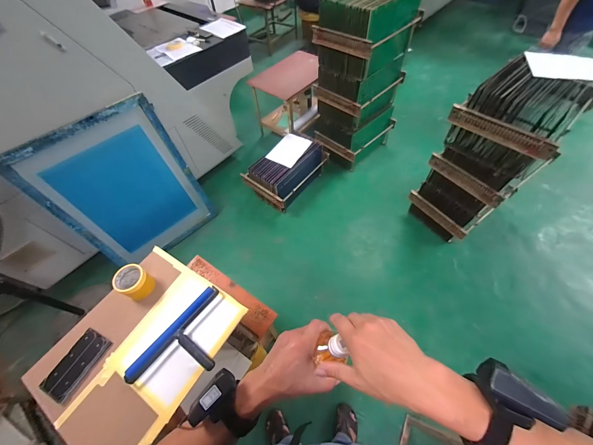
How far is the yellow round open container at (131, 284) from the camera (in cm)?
81.0
